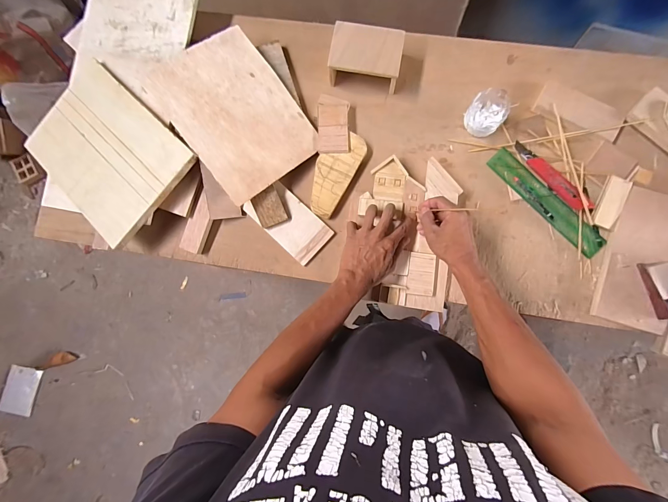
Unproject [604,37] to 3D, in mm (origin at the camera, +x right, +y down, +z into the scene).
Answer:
(726, -572, 839)

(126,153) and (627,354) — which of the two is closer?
(126,153)

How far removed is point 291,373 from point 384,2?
906 millimetres

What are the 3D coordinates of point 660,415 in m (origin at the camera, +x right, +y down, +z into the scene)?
(1.309, 0.658, 1.253)

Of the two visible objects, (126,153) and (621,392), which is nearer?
(126,153)

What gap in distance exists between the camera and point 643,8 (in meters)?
0.758

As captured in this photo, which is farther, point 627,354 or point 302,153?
point 627,354

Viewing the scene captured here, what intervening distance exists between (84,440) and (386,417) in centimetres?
162.4

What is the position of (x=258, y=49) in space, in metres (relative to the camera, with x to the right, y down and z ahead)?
(-0.147, -0.395, 0.613)

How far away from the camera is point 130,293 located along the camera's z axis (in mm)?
1378

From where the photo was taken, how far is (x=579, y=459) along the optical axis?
0.906 feet

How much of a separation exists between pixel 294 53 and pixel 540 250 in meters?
0.619

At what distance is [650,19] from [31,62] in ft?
5.664

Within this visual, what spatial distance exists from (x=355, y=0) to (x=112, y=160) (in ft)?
2.310

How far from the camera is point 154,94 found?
1.808ft

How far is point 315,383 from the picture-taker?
33.1 cm

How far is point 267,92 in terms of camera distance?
1.948ft

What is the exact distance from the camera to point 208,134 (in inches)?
22.23

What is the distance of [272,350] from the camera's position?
0.384 m

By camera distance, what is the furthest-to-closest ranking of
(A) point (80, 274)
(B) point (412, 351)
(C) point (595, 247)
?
(A) point (80, 274) → (C) point (595, 247) → (B) point (412, 351)

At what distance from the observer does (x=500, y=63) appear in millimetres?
617

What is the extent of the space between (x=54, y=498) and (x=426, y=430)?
182.9 cm

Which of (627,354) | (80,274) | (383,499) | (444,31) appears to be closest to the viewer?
(383,499)
